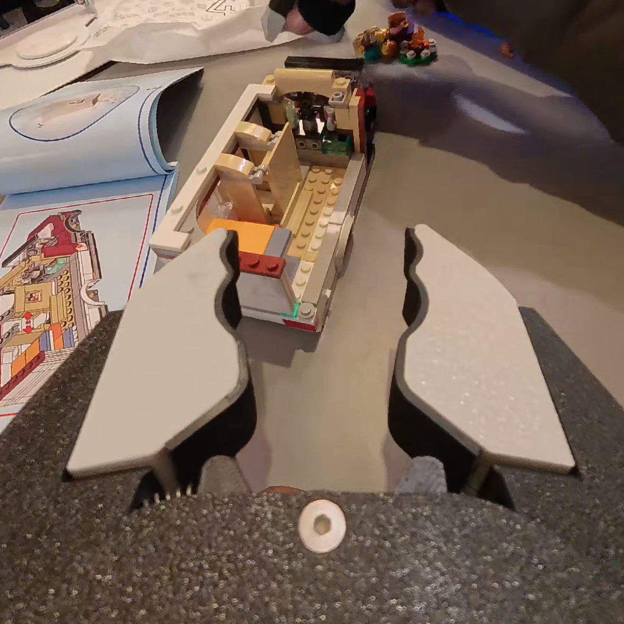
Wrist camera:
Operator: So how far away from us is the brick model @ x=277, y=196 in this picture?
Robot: Roughly 19.7 centimetres.
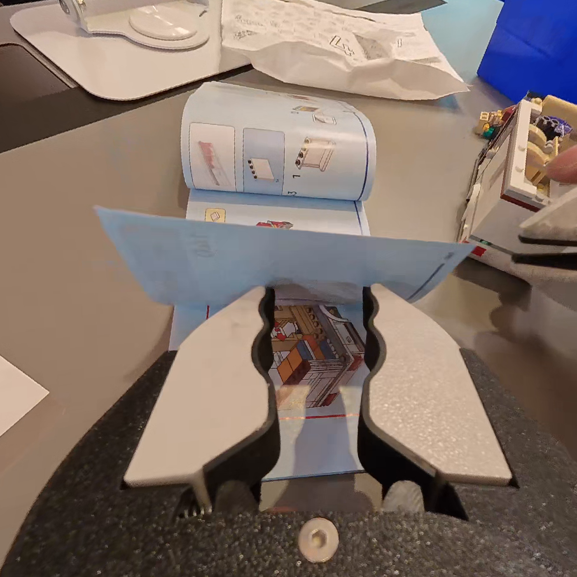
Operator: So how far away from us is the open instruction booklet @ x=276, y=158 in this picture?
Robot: Roughly 22.2 centimetres.
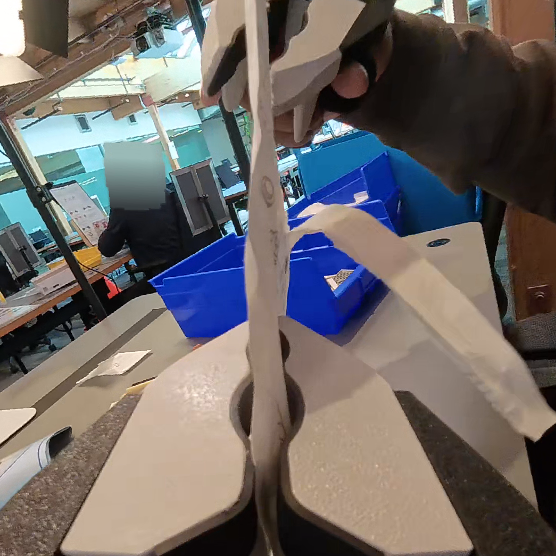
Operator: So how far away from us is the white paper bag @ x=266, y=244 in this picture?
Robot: Roughly 9.8 centimetres.
